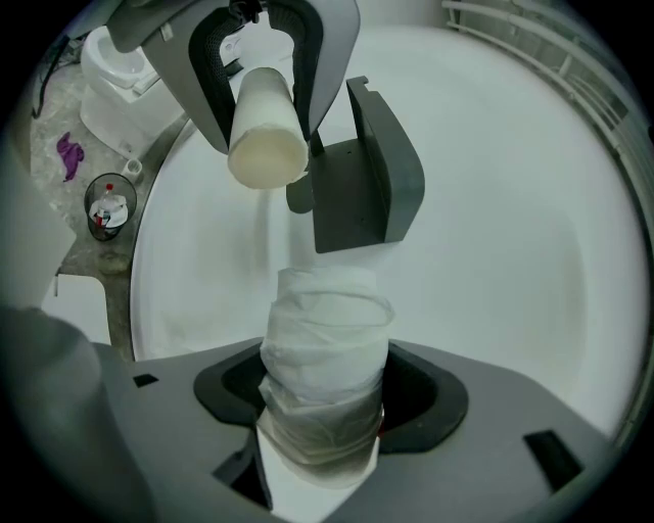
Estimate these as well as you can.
Distance of the spot at pixel (193, 301) from camera < 21 inches? (Y/N)
Answer: Y
Give me the direct distance from the spot at pixel (261, 266) to the spot at pixel (301, 360). Answer in inches.
Answer: 6.1 inches
Point to a paper-wound roll.
Answer: (327, 353)
